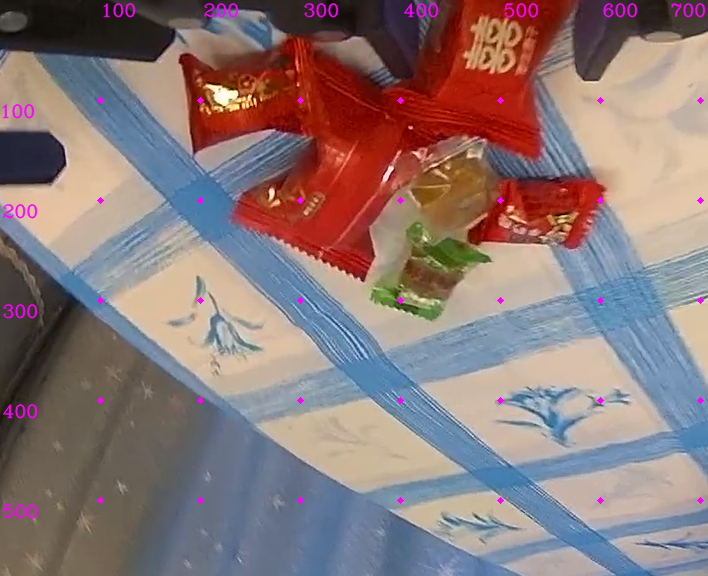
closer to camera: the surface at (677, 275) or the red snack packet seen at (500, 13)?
red snack packet seen at (500, 13)
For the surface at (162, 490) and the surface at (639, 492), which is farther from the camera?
surface at (162, 490)
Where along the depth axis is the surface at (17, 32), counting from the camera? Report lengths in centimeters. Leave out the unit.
12.8
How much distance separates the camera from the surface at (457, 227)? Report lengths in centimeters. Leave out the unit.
20.6
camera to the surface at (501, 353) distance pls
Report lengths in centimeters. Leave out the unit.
27.5
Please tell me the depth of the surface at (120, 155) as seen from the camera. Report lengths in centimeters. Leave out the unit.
24.5
